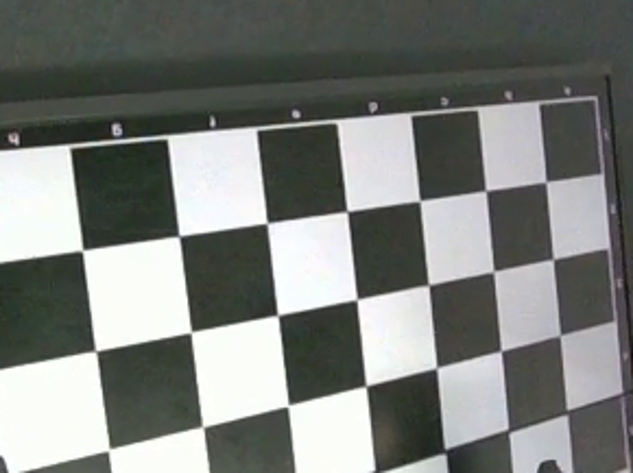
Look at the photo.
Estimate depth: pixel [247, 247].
286 mm
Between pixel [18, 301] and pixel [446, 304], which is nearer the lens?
pixel [18, 301]
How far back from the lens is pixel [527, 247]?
345 mm
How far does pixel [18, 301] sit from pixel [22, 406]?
31 mm
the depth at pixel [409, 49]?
336 mm
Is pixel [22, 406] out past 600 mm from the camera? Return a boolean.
false
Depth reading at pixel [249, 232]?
286 mm
